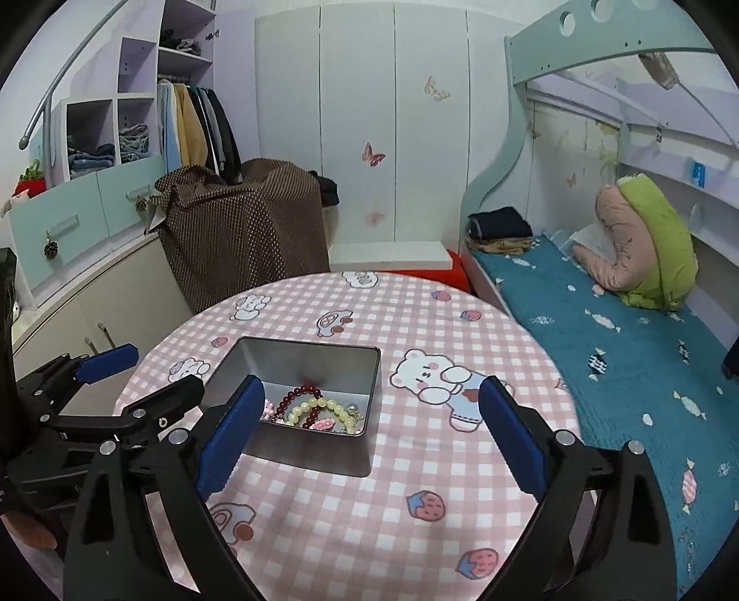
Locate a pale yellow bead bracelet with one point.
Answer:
(319, 409)

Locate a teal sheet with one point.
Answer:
(623, 342)

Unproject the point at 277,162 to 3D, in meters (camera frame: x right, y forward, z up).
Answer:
(-0.420, 1.152, 0.636)

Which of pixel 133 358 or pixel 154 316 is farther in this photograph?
pixel 154 316

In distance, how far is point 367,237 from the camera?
1.61 metres

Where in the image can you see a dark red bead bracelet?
(301, 391)

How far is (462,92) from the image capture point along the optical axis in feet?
3.77

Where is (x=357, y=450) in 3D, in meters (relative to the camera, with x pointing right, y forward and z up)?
(-0.008, 0.179, -0.104)

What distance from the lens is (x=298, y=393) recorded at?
0.931ft

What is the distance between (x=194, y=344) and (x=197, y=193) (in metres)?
0.73

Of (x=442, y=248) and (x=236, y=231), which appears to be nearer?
(x=236, y=231)

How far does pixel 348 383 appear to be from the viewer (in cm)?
27.7

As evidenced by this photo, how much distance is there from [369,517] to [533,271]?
124.7 cm

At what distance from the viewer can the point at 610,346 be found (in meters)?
0.68

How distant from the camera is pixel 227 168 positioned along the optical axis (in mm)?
1205

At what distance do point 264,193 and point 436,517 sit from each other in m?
0.89

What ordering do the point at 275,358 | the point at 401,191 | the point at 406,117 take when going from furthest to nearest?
the point at 401,191 > the point at 406,117 > the point at 275,358

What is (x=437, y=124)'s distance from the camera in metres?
1.26

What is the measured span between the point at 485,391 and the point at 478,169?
5.163ft

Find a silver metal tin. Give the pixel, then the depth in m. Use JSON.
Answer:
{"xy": [319, 358], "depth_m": 0.265}

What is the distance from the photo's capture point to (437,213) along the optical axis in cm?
152.0
